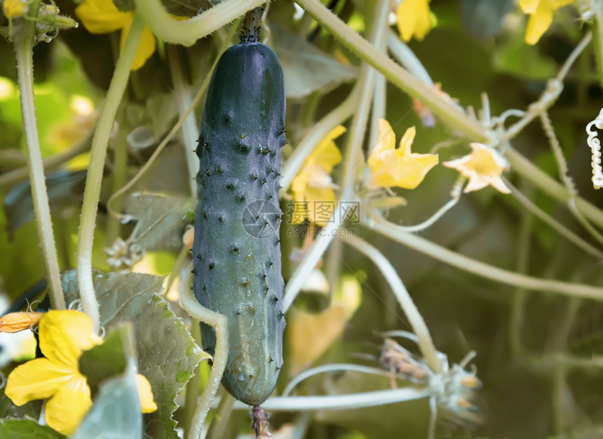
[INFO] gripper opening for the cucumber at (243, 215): 0.028 m
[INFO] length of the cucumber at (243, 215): 0.122 m
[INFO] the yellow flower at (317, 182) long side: 0.041 m
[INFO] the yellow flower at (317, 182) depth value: 0.279 m
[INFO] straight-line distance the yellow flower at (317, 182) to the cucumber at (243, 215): 0.058 m
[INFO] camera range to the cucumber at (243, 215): 0.229 m
